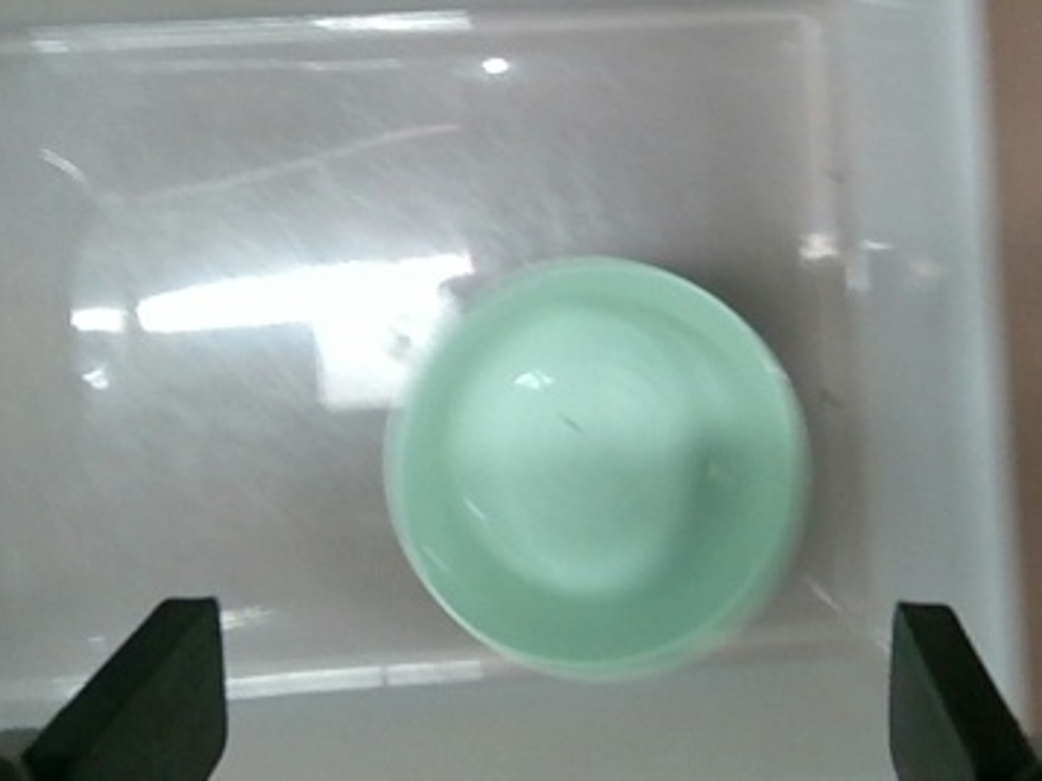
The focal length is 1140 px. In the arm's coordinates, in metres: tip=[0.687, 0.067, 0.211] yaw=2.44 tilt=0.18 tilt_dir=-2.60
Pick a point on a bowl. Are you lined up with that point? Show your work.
Bowl: at (598, 466)
Where the gripper would land: (565, 482)
Offset right in the image ≈ 0.011 m
Offset up in the image ≈ 0.005 m
Image right, in the arm's axes = (cos(yaw), sin(yaw)) = (cos(2.44), sin(2.44)) = (-0.764, 0.645)
Image up, in the arm's axes = (-sin(yaw), cos(yaw)) = (-0.645, -0.764)
Move = offset right × image right + offset up × image up = 0.011 × (-0.764, 0.645) + 0.005 × (-0.645, -0.764) = (-0.012, 0.003) m
New position = tip + move = (0.687, 0.067) + (-0.012, 0.003) = (0.675, 0.070) m
Length of the move = √((-0.012)² + 0.003²) = 0.012 m
Lined up (within 0.02 m)? 0.012 < 0.02, so yes
